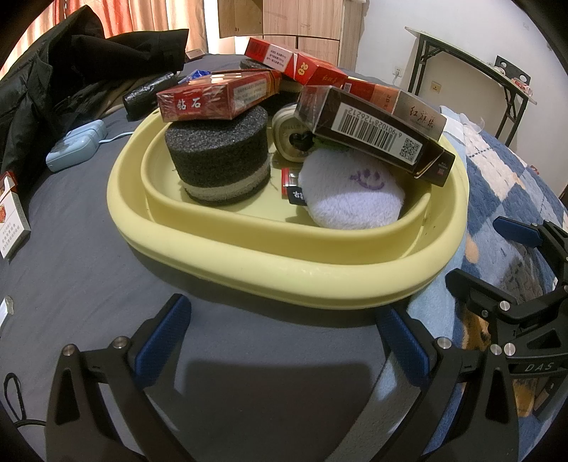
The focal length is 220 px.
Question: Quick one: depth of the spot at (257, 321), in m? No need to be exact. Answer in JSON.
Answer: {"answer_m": 0.11}

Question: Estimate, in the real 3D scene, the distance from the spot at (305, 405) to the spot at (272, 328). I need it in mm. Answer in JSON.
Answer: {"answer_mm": 46}

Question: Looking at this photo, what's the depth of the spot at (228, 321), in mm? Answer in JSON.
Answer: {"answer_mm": 108}

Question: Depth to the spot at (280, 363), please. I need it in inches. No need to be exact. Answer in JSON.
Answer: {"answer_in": 4}

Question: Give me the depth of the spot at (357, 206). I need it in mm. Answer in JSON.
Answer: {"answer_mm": 111}

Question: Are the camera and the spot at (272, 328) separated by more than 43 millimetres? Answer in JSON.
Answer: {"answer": true}

